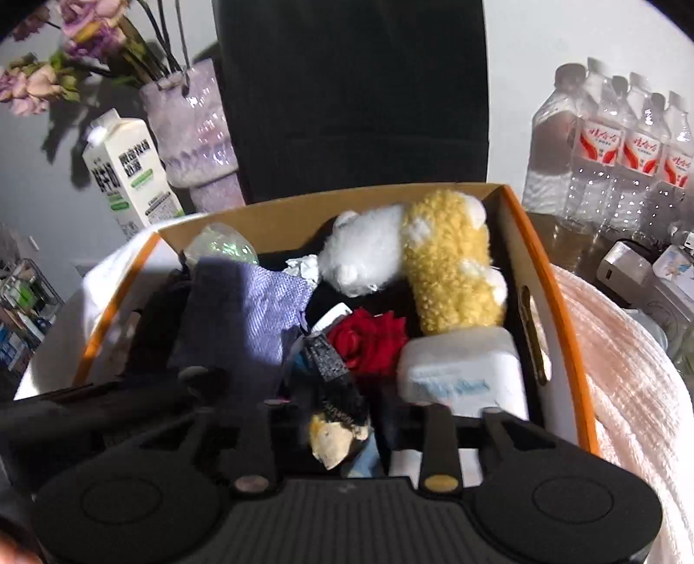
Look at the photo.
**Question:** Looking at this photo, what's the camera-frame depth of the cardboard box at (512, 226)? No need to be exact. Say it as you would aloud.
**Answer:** Nineteen centimetres

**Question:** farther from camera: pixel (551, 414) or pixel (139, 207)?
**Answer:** Pixel (139, 207)

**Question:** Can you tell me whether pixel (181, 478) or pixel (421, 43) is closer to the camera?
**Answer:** Pixel (181, 478)

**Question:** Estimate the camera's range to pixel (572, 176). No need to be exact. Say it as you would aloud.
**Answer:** Thirty-one centimetres

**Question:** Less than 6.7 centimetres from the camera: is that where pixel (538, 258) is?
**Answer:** Nope

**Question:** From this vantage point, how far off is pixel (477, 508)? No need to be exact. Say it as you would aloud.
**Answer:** Five centimetres

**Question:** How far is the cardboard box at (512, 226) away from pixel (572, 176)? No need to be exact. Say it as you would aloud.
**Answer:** Twenty-four centimetres

